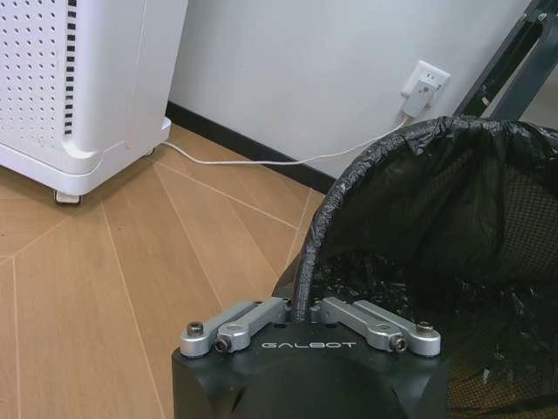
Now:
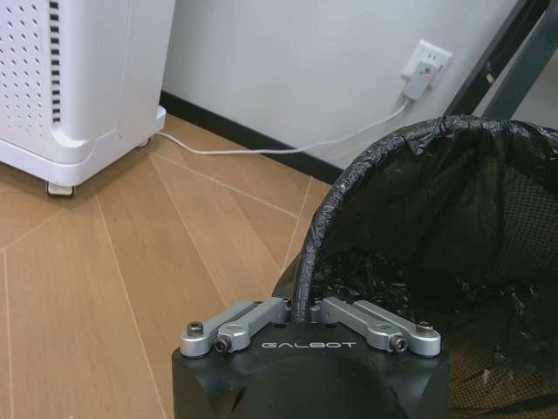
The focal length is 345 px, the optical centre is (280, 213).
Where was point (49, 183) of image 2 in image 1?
[57, 192]
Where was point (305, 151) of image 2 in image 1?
[306, 163]
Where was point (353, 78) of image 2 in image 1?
[354, 94]
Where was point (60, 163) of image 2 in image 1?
[69, 173]
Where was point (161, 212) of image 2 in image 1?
[164, 221]
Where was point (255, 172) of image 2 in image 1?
[257, 183]
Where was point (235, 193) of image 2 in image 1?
[237, 203]
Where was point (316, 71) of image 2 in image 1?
[319, 86]
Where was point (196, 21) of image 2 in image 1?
[203, 35]
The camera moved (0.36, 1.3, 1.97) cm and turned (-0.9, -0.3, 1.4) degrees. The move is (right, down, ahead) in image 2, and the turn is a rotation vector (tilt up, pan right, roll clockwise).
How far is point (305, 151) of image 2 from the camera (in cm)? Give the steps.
Match in image 1: (306, 163)
Lens distortion: small
Corrected for the turn = (306, 163) rotated by (0.9, 0.3, -1.4) degrees = (307, 157)
Parallax in y = 157 - 151 = 6 px, too small to triangulate
Estimated depth: about 99.8 cm
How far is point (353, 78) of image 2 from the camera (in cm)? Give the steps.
Match in image 1: (354, 94)
Lens distortion: small
Corrected for the turn = (354, 94) rotated by (0.9, 0.3, -1.4) degrees = (353, 86)
Parallax in y = 86 - 78 = 8 px, too small to triangulate
Estimated depth: about 87.2 cm
